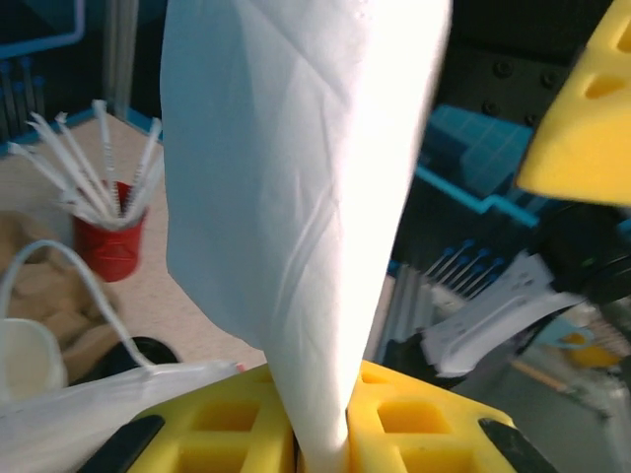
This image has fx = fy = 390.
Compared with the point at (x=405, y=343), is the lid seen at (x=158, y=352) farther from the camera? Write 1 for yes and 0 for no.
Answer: 0
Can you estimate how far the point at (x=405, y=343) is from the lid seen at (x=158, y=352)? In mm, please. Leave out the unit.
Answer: 334
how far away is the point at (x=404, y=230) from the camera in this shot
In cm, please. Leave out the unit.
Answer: 81.0
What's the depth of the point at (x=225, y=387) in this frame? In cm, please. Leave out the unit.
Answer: 7.3
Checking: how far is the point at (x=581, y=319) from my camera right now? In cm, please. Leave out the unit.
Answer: 75.0
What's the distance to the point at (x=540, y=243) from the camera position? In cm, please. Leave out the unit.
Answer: 39.8
